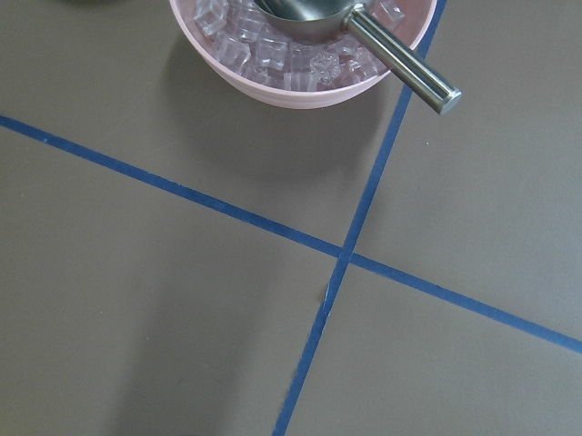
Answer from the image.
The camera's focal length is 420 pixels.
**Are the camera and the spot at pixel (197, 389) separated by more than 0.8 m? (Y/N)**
N

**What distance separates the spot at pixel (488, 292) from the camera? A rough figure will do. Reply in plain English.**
The depth is 0.37 m.

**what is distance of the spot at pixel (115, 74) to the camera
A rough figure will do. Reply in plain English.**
0.39 m from the camera.

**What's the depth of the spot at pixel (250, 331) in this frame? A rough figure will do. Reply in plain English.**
I'd say 0.36 m.

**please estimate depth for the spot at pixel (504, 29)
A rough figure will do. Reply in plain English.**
The depth is 0.41 m.

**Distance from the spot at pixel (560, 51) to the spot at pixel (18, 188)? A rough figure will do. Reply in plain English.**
That's roughly 0.52 m.

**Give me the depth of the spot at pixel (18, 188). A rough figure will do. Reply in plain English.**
I'd say 0.37 m.

